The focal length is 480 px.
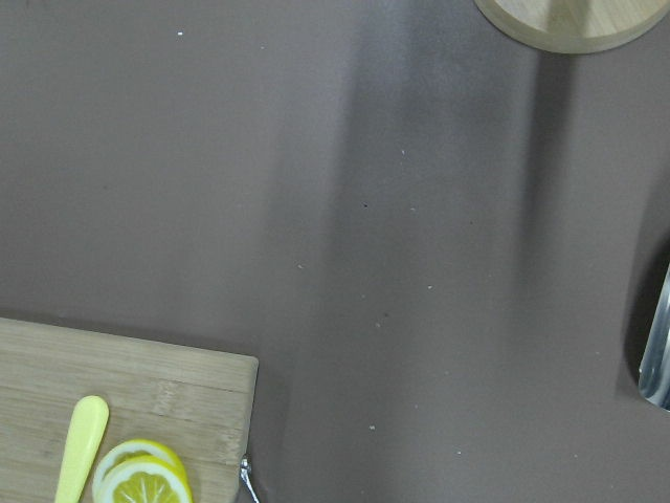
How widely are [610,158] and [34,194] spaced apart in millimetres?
391

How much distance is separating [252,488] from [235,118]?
24.2cm

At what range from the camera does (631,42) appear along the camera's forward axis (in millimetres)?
315

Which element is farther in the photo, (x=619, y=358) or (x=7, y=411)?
(x=7, y=411)

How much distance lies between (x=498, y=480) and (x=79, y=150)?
1.161ft

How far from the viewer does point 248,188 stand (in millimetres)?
328

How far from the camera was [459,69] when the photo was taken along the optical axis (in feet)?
1.063

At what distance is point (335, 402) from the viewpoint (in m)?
0.306

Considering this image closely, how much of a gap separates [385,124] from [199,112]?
13.0 cm

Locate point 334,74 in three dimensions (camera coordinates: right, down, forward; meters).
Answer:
(-0.001, -0.120, 0.332)

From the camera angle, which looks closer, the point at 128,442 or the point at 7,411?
the point at 128,442

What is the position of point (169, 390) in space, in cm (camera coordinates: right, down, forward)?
(-10.5, 8.8, 30.3)

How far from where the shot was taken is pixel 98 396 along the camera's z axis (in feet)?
1.002

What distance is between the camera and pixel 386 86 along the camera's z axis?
1.074ft

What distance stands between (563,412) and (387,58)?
0.253 meters

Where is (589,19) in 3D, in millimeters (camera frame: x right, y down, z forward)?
(162, -148, 309)

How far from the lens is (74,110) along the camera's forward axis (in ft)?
1.138

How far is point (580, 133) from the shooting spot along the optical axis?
31.1cm

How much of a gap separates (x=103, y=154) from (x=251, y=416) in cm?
20.8

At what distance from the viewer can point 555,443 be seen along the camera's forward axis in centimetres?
29.1
